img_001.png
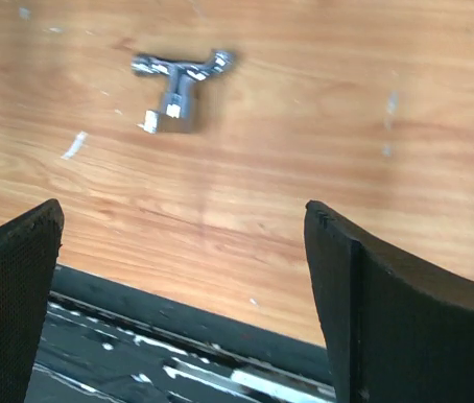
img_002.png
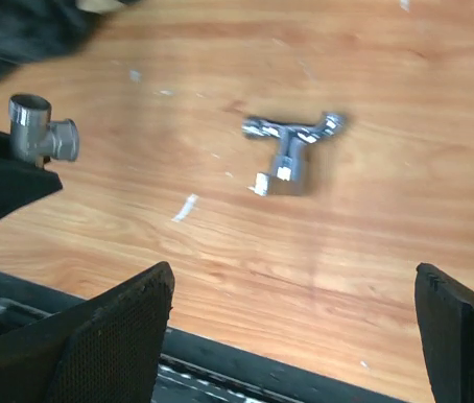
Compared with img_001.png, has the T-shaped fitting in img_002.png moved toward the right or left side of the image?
right
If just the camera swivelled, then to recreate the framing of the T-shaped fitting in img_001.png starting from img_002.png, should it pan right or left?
right
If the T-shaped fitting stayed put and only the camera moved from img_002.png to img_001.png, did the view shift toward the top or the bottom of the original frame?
the bottom
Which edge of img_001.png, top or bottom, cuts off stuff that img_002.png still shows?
top
